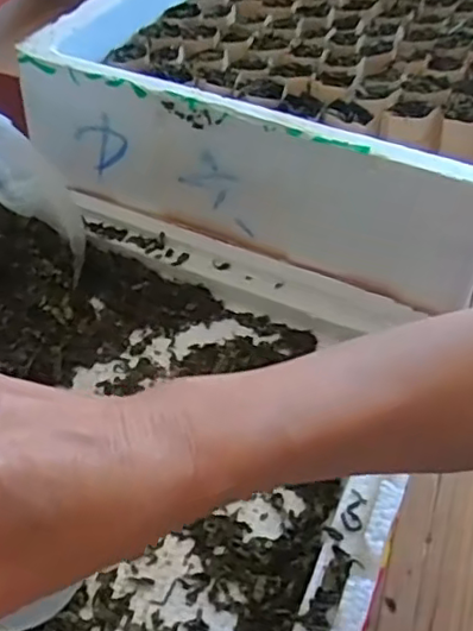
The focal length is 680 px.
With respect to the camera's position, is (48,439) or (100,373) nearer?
(48,439)

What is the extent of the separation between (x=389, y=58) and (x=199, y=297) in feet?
0.962

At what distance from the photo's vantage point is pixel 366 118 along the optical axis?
1.728ft

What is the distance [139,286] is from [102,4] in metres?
0.250

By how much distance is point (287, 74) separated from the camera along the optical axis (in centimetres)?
56.8

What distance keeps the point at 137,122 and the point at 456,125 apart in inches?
9.77

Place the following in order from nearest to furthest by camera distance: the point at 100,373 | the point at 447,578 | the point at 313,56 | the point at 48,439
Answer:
the point at 48,439 < the point at 447,578 < the point at 100,373 < the point at 313,56

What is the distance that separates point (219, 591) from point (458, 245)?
256 mm

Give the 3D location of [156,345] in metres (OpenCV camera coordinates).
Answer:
(-0.058, 0.020, 0.492)

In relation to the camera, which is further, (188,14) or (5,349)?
(188,14)

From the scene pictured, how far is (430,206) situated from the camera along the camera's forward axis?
0.436m

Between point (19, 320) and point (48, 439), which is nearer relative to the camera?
point (48, 439)

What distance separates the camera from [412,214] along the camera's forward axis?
0.444 m

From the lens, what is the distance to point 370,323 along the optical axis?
0.486 metres

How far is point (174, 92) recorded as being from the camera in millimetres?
460

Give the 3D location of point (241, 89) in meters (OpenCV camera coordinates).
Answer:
(0.004, -0.182, 0.538)

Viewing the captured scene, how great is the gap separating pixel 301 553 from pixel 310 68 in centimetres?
39.4

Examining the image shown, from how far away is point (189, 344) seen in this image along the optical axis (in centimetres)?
49.3

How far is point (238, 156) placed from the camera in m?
0.473

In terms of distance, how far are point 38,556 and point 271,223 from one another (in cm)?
34.2

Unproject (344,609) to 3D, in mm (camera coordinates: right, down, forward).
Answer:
(52, 143, 350)

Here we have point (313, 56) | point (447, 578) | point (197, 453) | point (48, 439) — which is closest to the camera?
point (48, 439)

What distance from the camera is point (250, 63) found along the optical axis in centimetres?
58.9
